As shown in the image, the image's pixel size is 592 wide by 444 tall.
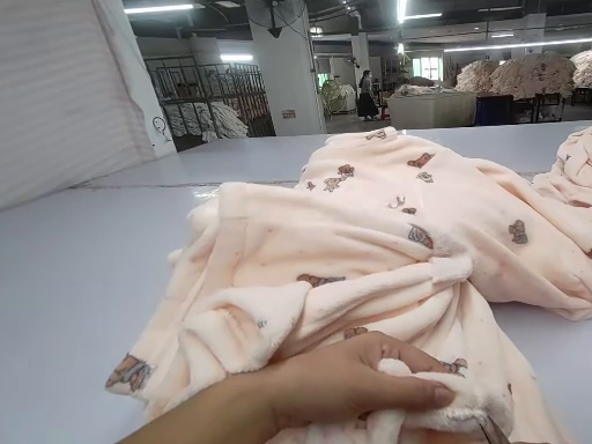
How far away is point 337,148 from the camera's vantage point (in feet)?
1.733

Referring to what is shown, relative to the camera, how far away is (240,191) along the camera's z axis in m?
0.299

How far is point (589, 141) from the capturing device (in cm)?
76.9

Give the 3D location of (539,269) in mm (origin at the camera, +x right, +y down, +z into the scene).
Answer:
(302, 80, 415)

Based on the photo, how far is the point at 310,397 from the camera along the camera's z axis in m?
0.214

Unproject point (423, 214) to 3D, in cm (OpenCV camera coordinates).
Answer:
(14.9, -1.2, 40.5)

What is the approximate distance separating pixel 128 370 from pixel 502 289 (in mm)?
388

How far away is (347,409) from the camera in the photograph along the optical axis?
0.693 ft

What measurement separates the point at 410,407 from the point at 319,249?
154mm

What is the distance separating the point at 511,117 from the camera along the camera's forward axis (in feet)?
19.450

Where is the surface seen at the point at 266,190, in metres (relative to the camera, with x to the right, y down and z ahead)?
(-0.023, -0.035, 0.305)

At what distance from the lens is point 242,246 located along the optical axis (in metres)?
0.308

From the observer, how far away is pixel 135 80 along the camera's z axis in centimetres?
193.8

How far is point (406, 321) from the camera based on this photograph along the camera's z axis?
280 mm
